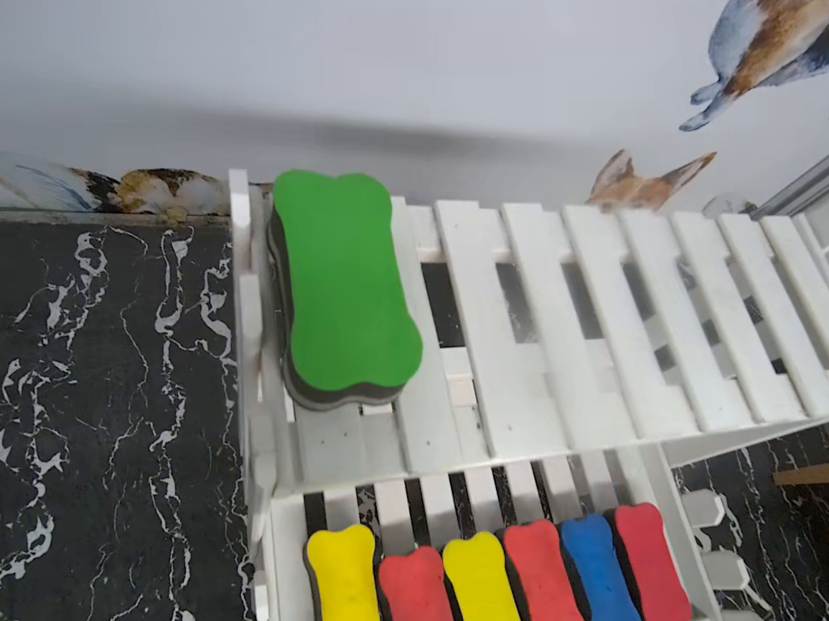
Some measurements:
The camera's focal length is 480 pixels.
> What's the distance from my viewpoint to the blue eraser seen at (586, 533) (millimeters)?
297 mm.
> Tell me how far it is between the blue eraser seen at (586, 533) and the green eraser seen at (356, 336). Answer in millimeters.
229 mm.
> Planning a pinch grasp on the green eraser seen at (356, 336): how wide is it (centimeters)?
3.3 cm.
